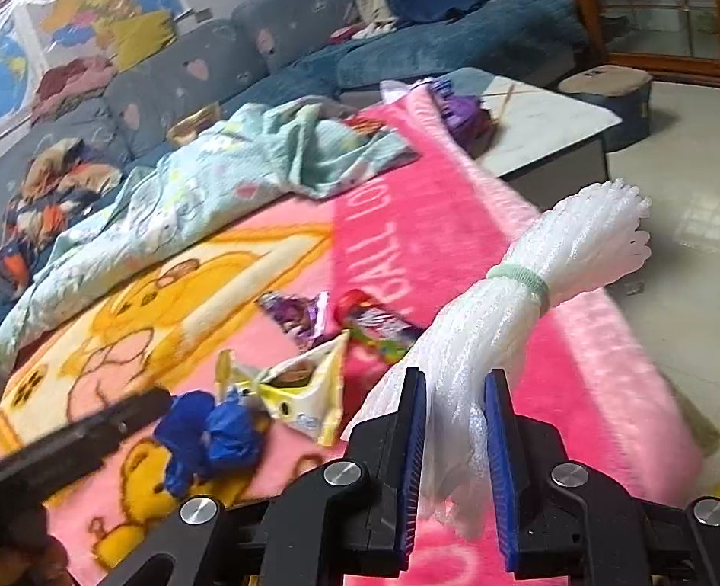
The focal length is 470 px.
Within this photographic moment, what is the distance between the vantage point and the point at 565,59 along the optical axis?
1894mm

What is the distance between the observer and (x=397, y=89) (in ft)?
3.08

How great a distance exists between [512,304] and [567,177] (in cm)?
81.8

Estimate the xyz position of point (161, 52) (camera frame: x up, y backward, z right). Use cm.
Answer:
(138.0, -235.4, -125.8)

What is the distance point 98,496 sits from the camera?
0.34 m

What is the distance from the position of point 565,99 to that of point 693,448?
2.928ft

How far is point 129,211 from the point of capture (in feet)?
2.42

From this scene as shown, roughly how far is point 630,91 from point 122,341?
1.56m

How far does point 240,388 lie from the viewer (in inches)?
12.96

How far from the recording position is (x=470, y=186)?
46.5cm

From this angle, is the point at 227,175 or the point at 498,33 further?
the point at 498,33

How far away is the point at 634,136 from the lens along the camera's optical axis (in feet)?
4.53

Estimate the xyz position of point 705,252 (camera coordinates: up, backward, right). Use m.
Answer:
(0.093, -0.923, 0.846)

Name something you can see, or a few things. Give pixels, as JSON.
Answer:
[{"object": "pale green band", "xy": [525, 279]}]

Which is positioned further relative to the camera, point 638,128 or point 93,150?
point 93,150

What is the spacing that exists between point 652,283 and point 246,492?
3.316 ft

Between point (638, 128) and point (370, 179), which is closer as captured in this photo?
point (370, 179)

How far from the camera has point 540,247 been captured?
0.14 meters
